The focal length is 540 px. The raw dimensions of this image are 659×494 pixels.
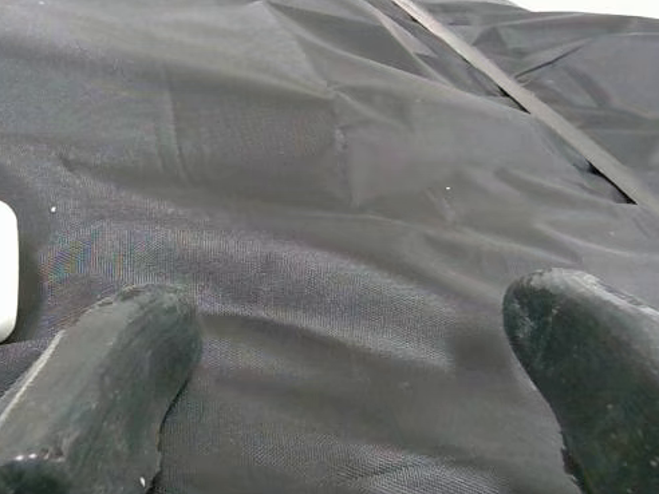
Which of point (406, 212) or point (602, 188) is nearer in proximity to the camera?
point (406, 212)

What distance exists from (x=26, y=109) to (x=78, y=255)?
0.055m

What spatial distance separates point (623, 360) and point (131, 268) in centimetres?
9.5

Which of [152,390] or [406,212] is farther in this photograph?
[406,212]

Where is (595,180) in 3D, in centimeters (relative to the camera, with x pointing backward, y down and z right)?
(-24.7, -3.0, 11.9)

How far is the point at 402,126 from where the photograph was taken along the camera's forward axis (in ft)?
0.692

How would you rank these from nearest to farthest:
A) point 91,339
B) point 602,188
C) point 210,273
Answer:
point 91,339, point 210,273, point 602,188

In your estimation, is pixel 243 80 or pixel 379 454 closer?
pixel 379 454

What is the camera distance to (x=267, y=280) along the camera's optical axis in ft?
0.419

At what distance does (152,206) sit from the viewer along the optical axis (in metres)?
0.133

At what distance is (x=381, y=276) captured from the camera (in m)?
0.137

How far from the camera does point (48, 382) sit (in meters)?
0.063

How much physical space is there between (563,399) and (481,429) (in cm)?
3.2

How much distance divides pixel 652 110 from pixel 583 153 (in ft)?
0.266

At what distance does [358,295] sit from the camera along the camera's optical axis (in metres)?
0.132

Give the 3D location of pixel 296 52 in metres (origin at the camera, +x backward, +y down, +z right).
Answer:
(-0.221, -0.080, -0.014)

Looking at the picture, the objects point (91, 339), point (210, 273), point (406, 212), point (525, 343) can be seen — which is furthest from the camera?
point (406, 212)

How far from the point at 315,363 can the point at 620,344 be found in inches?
2.41

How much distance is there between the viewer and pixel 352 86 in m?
0.219

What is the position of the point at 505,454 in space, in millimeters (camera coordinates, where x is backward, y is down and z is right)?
(-112, 43, 36)

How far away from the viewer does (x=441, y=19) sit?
1.344 feet

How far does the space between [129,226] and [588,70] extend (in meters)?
0.314

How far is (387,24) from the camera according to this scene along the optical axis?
0.309 metres
